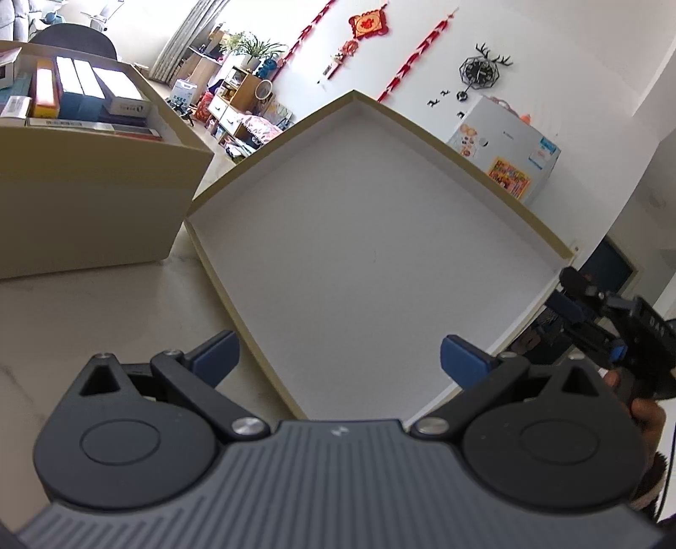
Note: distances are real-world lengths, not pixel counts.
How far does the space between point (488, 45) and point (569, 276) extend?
242.6 cm

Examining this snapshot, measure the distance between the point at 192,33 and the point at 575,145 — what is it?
15.453ft

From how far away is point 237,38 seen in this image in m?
2.723

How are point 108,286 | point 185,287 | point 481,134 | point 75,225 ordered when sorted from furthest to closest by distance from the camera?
point 481,134 → point 185,287 → point 108,286 → point 75,225

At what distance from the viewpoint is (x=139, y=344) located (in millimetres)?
177

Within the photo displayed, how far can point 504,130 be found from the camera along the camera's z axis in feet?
4.315

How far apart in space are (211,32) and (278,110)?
2.425 m

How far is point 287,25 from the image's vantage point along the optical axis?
9.209 ft

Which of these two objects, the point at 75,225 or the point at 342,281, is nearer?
the point at 75,225

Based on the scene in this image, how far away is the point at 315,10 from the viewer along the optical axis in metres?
2.616

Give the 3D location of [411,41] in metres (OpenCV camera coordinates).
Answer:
(0.583, -1.846, 2.117)

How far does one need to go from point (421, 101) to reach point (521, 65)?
2.732 ft

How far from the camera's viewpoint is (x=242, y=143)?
2.692 meters

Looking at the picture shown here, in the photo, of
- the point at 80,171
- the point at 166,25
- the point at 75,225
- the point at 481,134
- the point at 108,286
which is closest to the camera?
the point at 80,171

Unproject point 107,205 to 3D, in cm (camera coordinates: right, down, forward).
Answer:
(-16.1, -3.9, 17.0)

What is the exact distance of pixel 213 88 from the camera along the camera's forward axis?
3024mm

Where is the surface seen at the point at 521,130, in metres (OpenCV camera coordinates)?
(0.881, -0.645, 1.264)

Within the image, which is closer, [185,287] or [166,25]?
[185,287]

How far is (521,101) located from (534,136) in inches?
27.73

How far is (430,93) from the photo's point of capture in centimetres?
204.7

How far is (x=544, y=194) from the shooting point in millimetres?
1621

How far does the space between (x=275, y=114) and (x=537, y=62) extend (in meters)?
2.425

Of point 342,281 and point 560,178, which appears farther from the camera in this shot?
point 560,178
